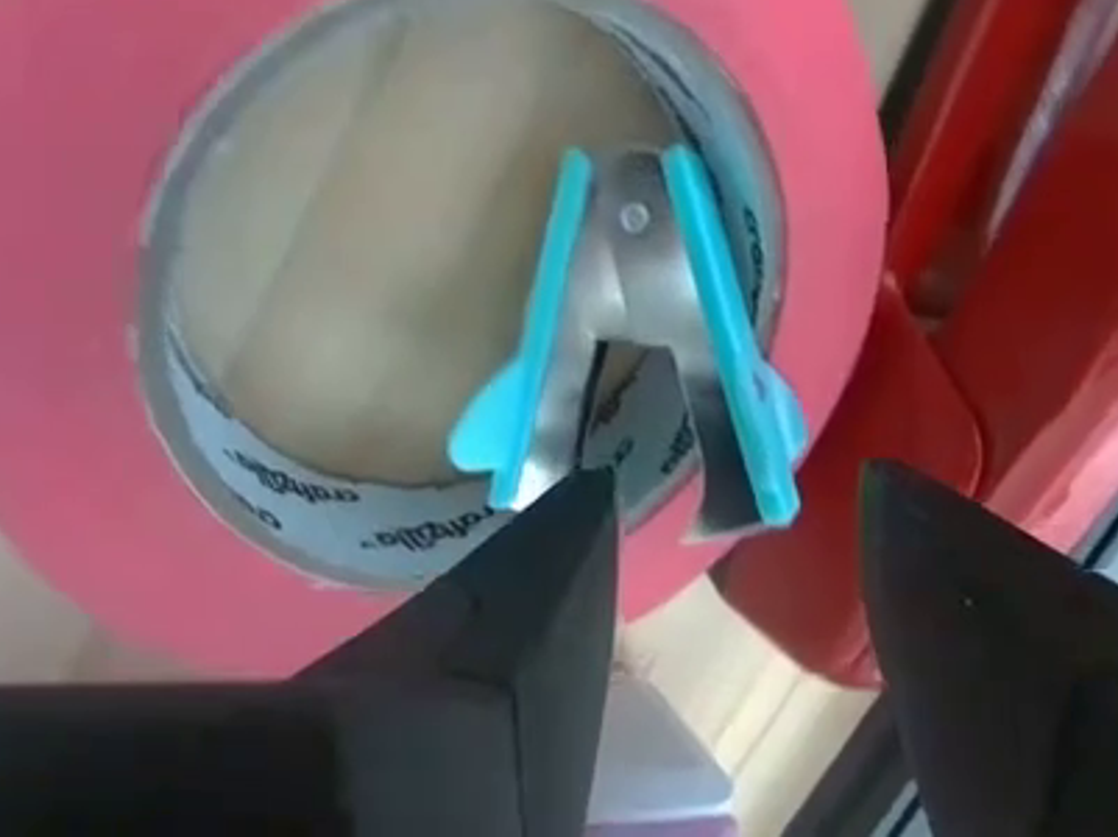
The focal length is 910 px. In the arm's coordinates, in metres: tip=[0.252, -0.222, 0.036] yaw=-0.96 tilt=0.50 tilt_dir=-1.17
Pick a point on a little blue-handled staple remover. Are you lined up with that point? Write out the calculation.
Little blue-handled staple remover: pixel (634, 280)
Going straight down, the gripper lands at: (730, 478)
Offset right in the picture ≈ -0.005 m
Offset up in the picture ≈ 0.021 m
Picture right, in the arm's axes = (cos(yaw), sin(yaw)) = (cos(-0.96), sin(-0.96)) = (0.574, -0.819)
Picture up, in the arm's axes = (-sin(yaw), cos(yaw)) = (0.819, 0.574)
Move = offset right × picture right + offset up × picture up = -0.005 × (0.574, -0.819) + 0.021 × (0.819, 0.574) = (0.014, 0.016) m
New position = tip + move = (0.252, -0.222) + (0.014, 0.016) = (0.266, -0.206) m
Distance to move = √(0.014² + 0.016²) = 0.021 m
Lined up (within 0.02 m)? 0.021 ≥ 0.02, so no
